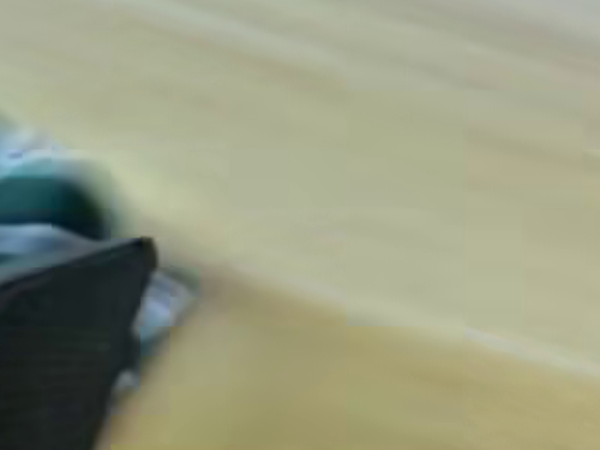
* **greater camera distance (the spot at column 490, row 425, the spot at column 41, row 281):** the spot at column 490, row 425
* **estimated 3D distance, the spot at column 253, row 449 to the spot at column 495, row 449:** 5 centimeters
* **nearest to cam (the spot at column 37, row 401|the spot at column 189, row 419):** the spot at column 37, row 401
